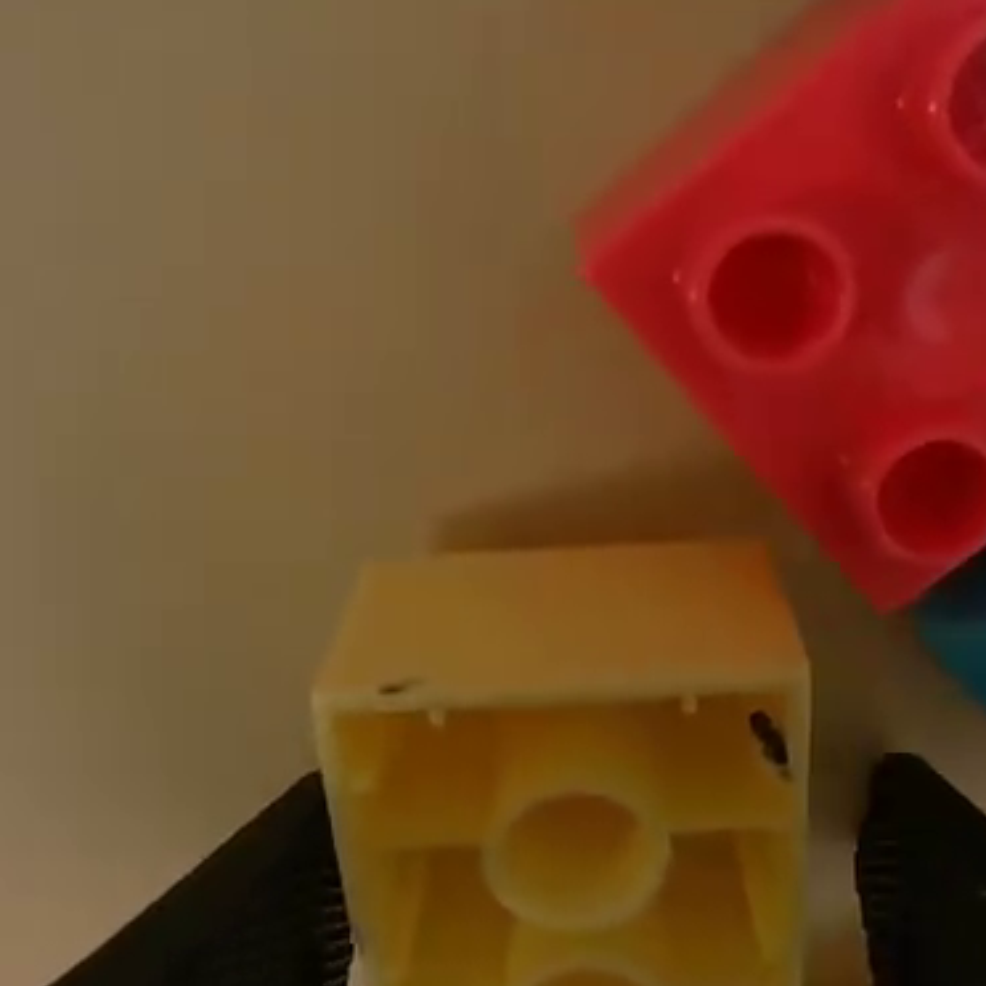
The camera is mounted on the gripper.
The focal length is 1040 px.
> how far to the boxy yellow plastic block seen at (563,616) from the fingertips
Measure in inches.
About 1.2in.
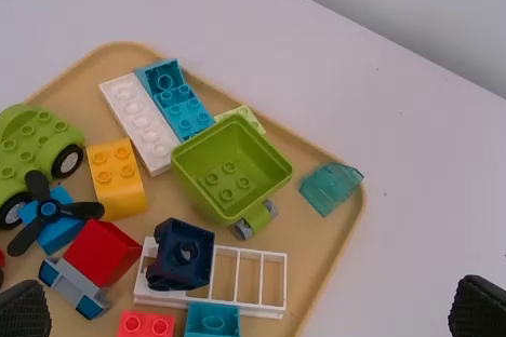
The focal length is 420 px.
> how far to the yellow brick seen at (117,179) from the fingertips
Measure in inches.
About 8.7in.
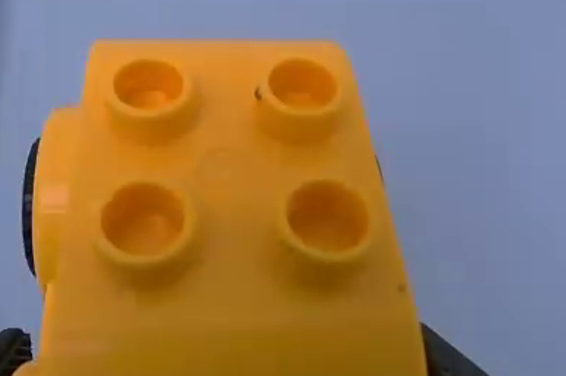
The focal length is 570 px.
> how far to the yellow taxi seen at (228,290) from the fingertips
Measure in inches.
About 1.3in.
